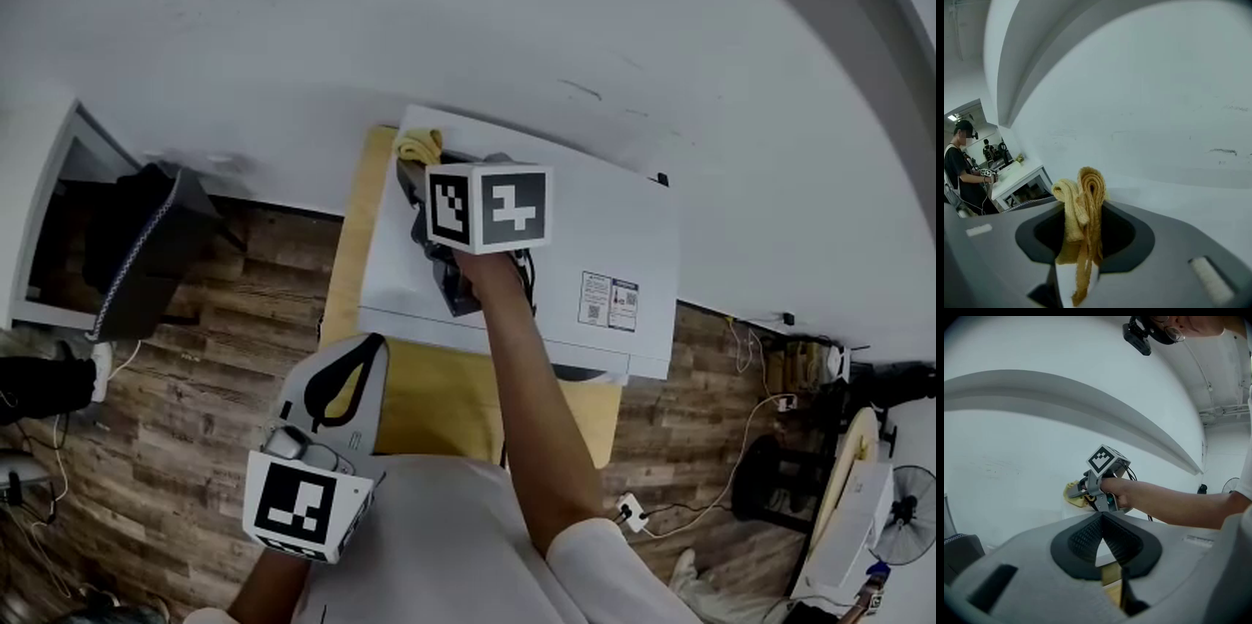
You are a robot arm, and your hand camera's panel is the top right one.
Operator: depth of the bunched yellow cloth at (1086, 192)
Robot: About 8.9 centimetres from the camera.
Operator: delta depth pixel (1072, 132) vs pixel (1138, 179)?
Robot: Something like 8.7 centimetres.
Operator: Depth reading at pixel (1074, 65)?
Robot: 25.1 centimetres.
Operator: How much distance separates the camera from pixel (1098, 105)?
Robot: Close to 28.4 centimetres.
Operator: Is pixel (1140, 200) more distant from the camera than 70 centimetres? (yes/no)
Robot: No.
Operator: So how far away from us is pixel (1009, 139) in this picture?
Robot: About 140.4 centimetres from the camera.
